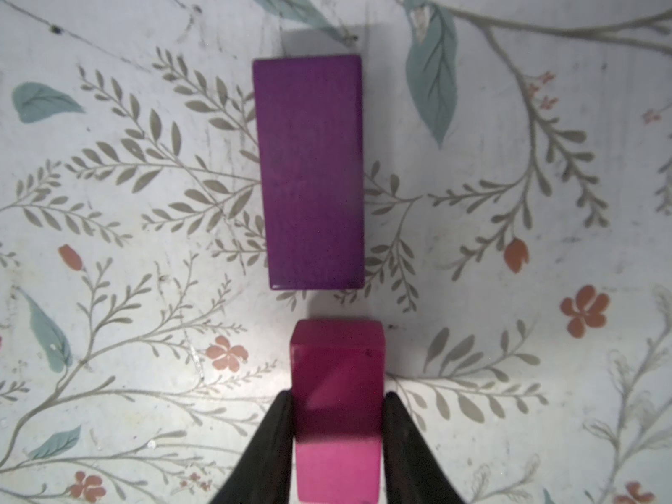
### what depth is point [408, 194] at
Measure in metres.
I'd say 0.091 m.

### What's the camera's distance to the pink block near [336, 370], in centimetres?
It's about 8.6 cm away.

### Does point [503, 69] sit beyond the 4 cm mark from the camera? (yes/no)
Yes

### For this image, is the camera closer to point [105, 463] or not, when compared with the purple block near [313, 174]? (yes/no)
No

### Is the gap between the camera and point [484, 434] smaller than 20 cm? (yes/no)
Yes

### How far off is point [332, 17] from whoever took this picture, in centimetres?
Approximately 8.2 cm.

